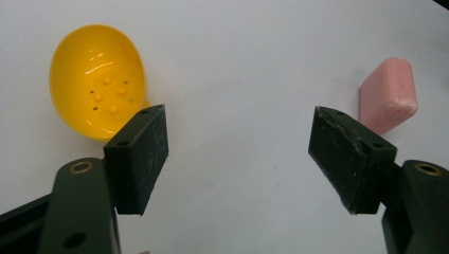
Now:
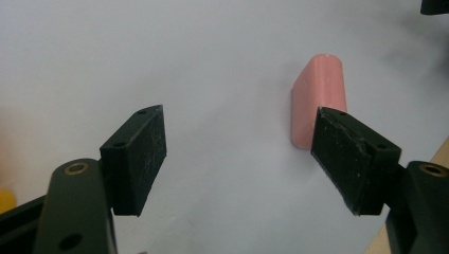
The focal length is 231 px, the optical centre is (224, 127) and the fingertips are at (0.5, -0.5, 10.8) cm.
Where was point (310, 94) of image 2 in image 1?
[383, 87]
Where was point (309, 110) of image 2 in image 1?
[382, 98]
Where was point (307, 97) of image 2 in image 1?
[380, 90]
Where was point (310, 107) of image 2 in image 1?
[382, 98]
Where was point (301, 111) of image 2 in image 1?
[371, 101]
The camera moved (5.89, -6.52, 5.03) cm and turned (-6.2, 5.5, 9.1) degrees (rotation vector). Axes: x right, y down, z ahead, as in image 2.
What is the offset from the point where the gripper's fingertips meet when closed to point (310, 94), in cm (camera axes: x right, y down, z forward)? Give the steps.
Same point in image 1: (383, 87)
Lens distortion: small
Without the rotation = (383, 87) rotated by (6.2, -5.5, -9.1) degrees = (347, 41)
Disparity in y = 41 - 94 = -53 px
Pixels from centre = 41 - 127 = -86 px
Depth = (focal length * move down - pixels from centre * move ahead) / disparity = (231 * (-6.52) - (-86) * 5.03) / (-53) = (-1506.12 - (-432.58)) / (-53) = -1073.54 / (-53) = 20.3 cm
Right of the camera = (x - centre x) * depth / focal length = (310 - 224) * 20.3 / 231 = 7.6 cm
Down from the camera = (y - centre y) * depth / focal length = (94 - 127) * 20.3 / 231 = -2.9 cm
From the fingertips = (right, down, depth) - fingertips = (7.6, -2.9, 20.3) - (0.5, -0.5, 10.8) = (7.1, -2.4, 9.5) cm
Between the fingers? no
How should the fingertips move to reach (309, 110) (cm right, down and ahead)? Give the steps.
Same point in image 1: (382, 98)
Lens distortion: small
Without the rotation = (382, 98) rotated by (6.2, -5.5, -9.1) degrees = (347, 52)
Disparity in y = 52 - 110 = -58 px
Pixels from centre = 52 - 127 = -75 px
Depth = (focal length * move down - pixels from centre * move ahead) / disparity = (231 * (-6.52) - (-75) * 5.03) / (-58) = (-1506.12 - (-377.25)) / (-58) = -1128.87 / (-58) = 19.5 cm
Right of the camera = (x - centre x) * depth / focal length = (309 - 224) * 19.5 / 231 = 7.2 cm
Down from the camera = (y - centre y) * depth / focal length = (110 - 127) * 19.5 / 231 = -1.4 cm
From the fingertips = (right, down, depth) - fingertips = (7.2, -1.4, 19.5) - (0.5, -0.5, 10.8) = (6.7, -0.9, 8.7) cm
Between the fingers? no
